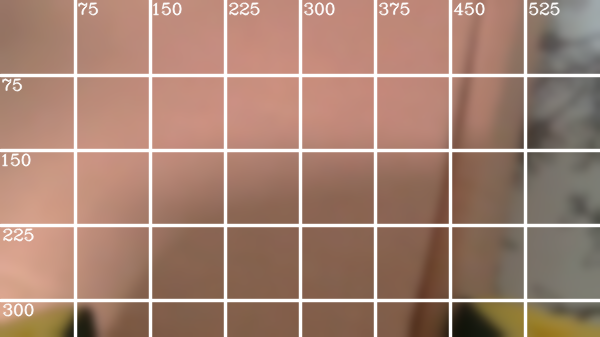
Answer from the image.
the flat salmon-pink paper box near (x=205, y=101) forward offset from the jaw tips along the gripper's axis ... 3.1 cm
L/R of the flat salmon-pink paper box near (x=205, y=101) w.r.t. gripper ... left
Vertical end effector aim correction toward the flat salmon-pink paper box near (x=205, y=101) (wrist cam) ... up
